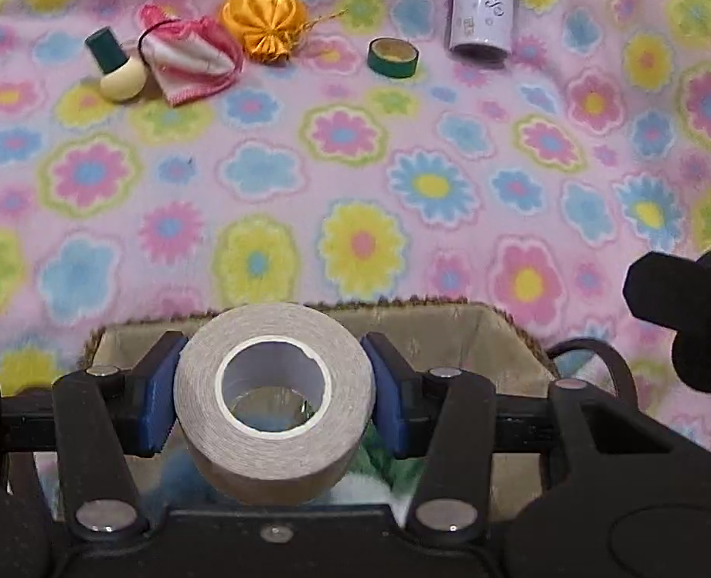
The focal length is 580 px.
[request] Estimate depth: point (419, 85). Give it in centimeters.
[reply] 49.7 centimetres
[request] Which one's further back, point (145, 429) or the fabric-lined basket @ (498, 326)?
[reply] the fabric-lined basket @ (498, 326)
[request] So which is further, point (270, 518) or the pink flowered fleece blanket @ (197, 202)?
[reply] the pink flowered fleece blanket @ (197, 202)
